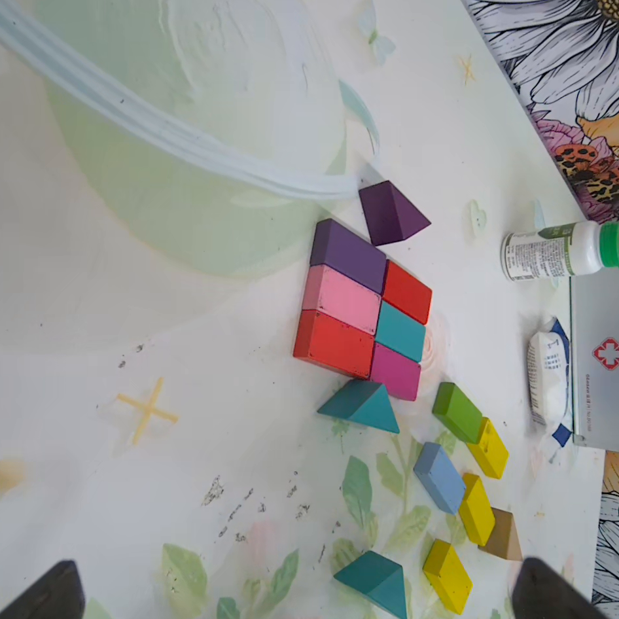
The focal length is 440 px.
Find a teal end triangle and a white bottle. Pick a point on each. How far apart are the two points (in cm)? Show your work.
Teal end triangle: at (358, 404), depth ~ 29.0 cm
White bottle: at (581, 248), depth ~ 42.5 cm
Gap across the image ~ 26.2 cm
Depth gap = 42.5 - 29.0 = 13.5 cm
Straight-line distance = sqrt(gap across the image**2 + depth gap**2) = sqrt(26.2**2 + 13.5**2) = 29.5 cm
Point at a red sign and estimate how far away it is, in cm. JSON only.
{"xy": [612, 354], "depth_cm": 59.5}
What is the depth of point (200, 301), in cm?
24.2
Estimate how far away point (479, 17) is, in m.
0.475
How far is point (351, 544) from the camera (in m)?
0.321
